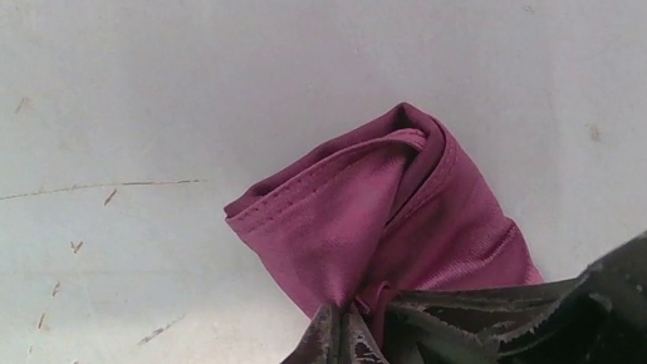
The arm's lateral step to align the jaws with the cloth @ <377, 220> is 1.0 centimeters to the right.
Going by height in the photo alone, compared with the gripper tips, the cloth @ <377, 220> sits higher.
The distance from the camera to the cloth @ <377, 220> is 15.2 centimeters.
